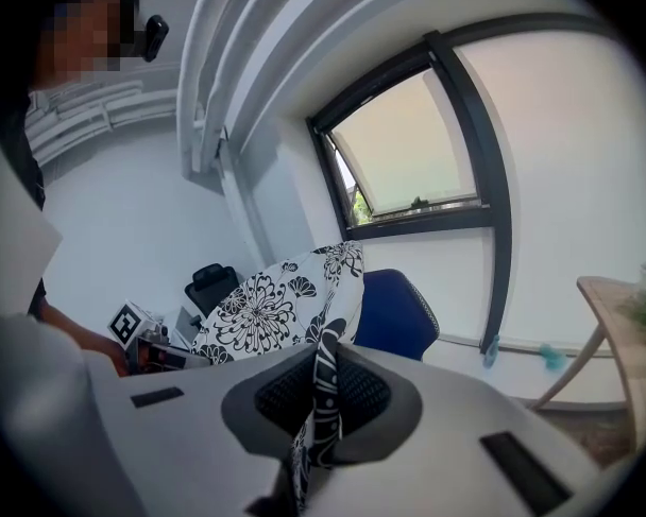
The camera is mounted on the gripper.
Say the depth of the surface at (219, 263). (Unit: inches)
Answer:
55.0 inches
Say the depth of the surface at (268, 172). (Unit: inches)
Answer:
41.6 inches
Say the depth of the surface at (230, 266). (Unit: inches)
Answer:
58.8 inches
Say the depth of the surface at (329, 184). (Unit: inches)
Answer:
40.4 inches
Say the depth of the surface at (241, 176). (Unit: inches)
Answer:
54.9 inches
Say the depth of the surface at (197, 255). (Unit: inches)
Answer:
52.4 inches
